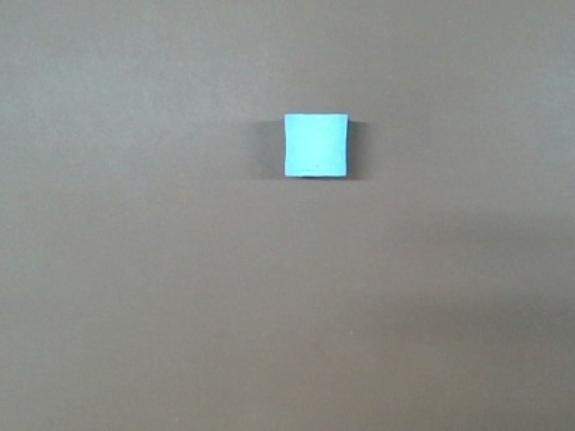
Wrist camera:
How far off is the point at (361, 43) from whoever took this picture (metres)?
0.590

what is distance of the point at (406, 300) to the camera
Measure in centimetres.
61.0

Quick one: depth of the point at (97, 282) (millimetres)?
633

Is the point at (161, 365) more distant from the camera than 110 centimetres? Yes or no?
no

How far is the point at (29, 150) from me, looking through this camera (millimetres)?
625

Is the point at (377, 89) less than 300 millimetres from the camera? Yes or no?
no

